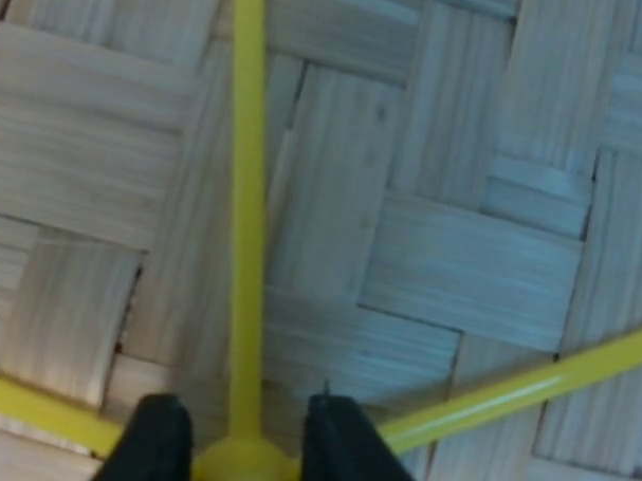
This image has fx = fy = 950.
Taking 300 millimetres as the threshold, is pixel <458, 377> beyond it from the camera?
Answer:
no
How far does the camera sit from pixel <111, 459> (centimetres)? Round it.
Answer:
10 centimetres
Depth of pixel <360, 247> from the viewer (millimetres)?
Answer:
127 millimetres
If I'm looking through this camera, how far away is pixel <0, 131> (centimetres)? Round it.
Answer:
12 centimetres
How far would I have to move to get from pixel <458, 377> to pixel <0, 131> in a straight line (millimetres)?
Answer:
68 millimetres
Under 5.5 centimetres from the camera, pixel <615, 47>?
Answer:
no
